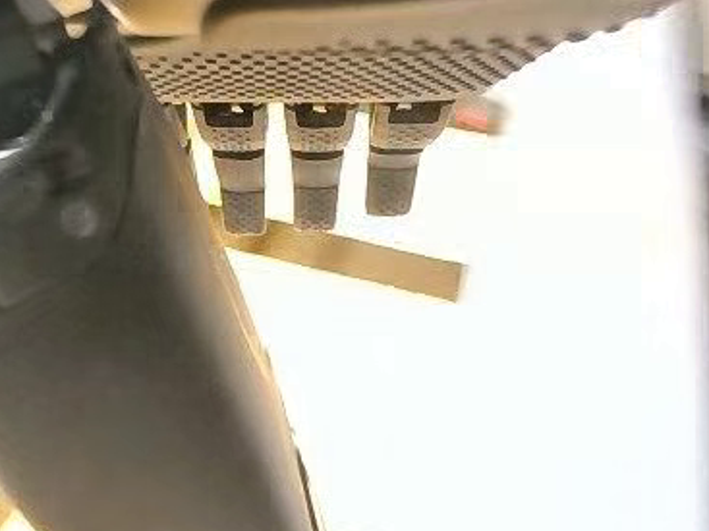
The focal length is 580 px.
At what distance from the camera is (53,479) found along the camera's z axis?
60 mm

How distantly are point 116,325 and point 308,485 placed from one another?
56 mm

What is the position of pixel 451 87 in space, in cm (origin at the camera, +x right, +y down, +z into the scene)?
(1.3, -2.5, 9.1)

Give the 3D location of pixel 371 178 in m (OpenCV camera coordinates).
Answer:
(0.004, -0.024, 0.172)

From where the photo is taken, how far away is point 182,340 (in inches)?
2.30

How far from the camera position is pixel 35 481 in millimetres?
60

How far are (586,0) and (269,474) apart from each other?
61mm

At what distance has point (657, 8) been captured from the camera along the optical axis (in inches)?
2.37

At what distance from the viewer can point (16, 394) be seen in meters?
0.053

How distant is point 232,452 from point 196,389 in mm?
12

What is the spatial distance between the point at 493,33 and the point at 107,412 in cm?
5.5

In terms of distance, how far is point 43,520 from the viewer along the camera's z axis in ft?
0.210

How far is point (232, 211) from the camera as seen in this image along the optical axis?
168 mm

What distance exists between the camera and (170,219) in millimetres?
58

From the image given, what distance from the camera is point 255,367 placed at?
0.239ft

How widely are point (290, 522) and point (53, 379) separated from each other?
0.043 metres

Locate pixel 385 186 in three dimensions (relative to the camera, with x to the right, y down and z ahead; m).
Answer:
(0.008, -0.022, 0.173)
